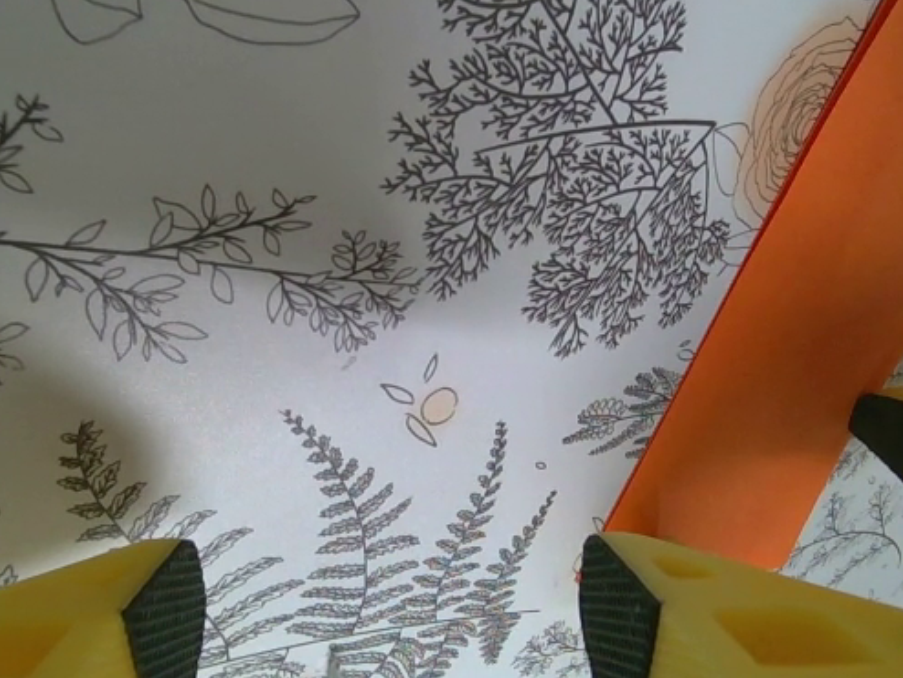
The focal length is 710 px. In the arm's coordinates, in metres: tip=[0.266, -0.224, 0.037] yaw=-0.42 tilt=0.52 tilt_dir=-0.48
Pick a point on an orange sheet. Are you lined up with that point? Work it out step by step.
Orange sheet: pixel (849, 269)
Spot straight below the gripper: (314, 465)
Error right in the picture ≈ 0.136 m
Error up in the picture ≈ 0.003 m
Picture right, in the arm's axes = (cos(yaw), sin(yaw)) = (cos(-0.42), sin(-0.42)) = (0.913, -0.408)
Picture up, in the arm's axes = (-sin(yaw), cos(yaw)) = (0.408, 0.913)
Move = error right × picture right + error up × picture up = 0.136 × (0.913, -0.408) + 0.003 × (0.408, 0.913) = (0.125, -0.053) m
New position = tip + move = (0.266, -0.224) + (0.125, -0.053) = (0.391, -0.277) m
Length of the move = √(0.125² + (-0.053)²) = 0.136 m
Lined up (within 0.02 m)? 0.136 ≥ 0.02, so no
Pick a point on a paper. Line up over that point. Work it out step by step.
Paper: pixel (244, 209)
Spot straight below the gripper: (314, 465)
Error right in the picture ≈ -0.007 m
Error up in the picture ≈ 0.044 m
Picture right, in the arm's axes = (cos(yaw), sin(yaw)) = (cos(-0.42), sin(-0.42)) = (0.913, -0.408)
Picture up, in the arm's axes = (-sin(yaw), cos(yaw)) = (0.408, 0.913)
Move = error right × picture right + error up × picture up = -0.007 × (0.913, -0.408) + 0.044 × (0.408, 0.913) = (0.012, 0.043) m
New position = tip + move = (0.266, -0.224) + (0.012, 0.043) = (0.278, -0.181) m
Length of the move = √(0.012² + 0.043²) = 0.045 m
Already lined up (within 0.02 m)? 0.045 ≥ 0.02, so no
